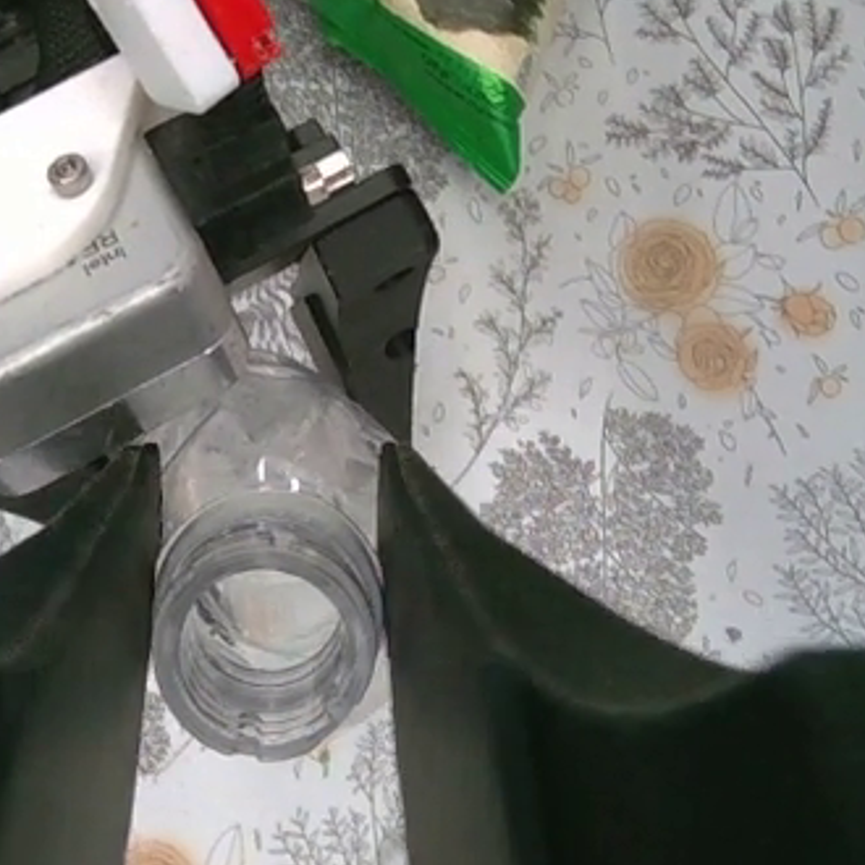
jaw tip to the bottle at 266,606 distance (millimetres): 21
